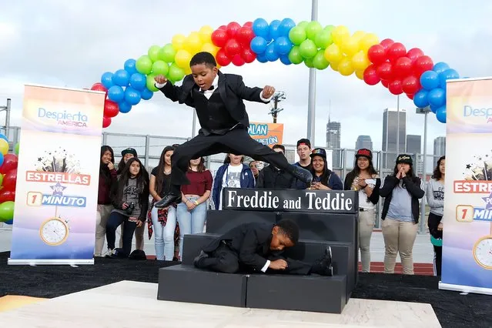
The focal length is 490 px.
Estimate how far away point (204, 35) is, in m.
6.770
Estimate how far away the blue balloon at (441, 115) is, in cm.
592.2
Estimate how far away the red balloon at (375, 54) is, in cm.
613.3
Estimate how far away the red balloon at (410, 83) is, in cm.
609.4
